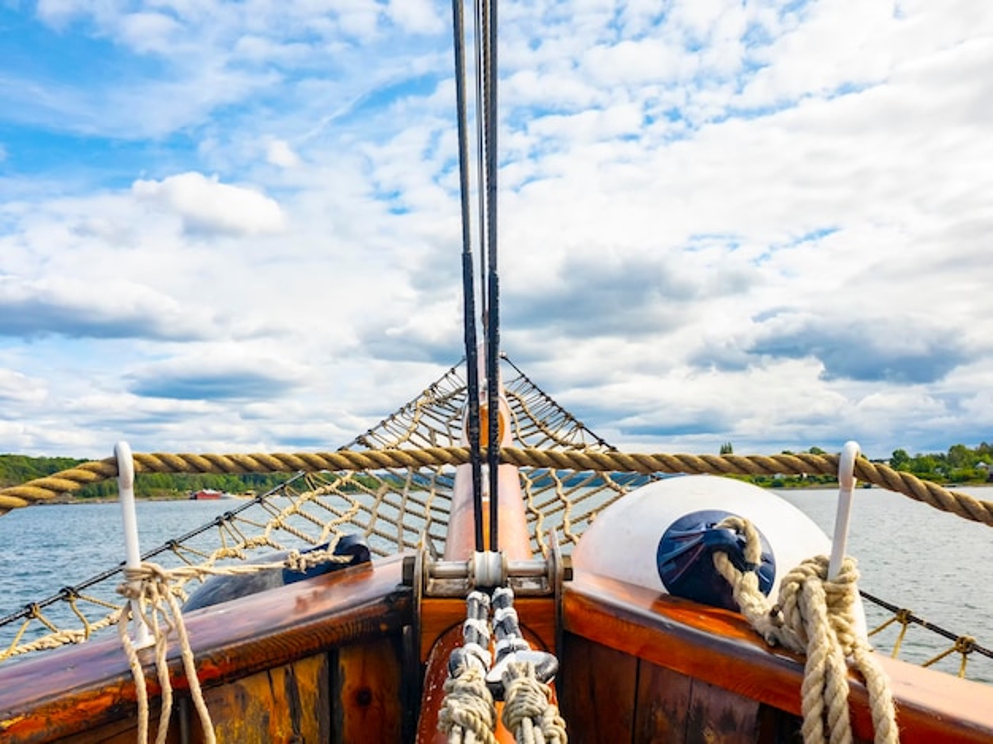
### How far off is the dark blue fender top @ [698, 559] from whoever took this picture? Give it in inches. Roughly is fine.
Its depth is about 100in.

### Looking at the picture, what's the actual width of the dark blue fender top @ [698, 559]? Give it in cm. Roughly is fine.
Approximately 27cm.

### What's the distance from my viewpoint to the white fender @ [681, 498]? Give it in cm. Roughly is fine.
The depth is 276cm.

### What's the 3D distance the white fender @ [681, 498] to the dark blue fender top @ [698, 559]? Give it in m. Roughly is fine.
0.26m or so.

